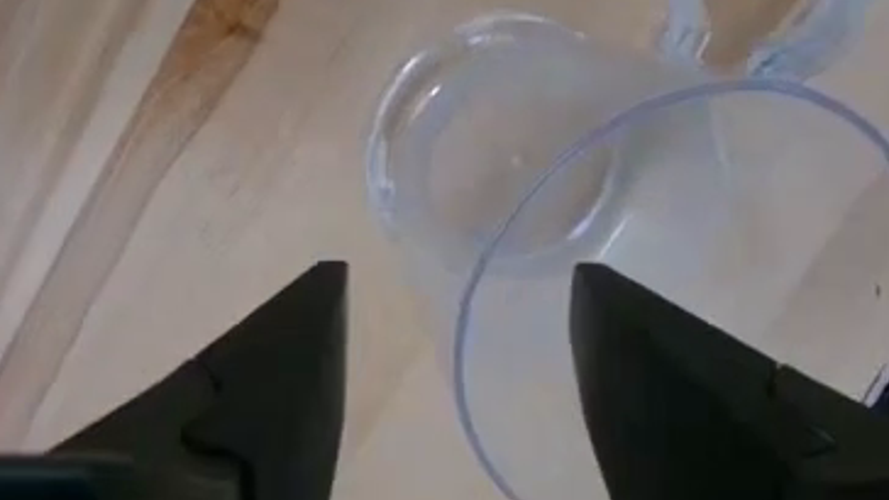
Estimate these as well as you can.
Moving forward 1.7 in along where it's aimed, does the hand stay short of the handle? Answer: Yep
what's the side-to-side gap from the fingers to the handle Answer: 3.6 in to the right
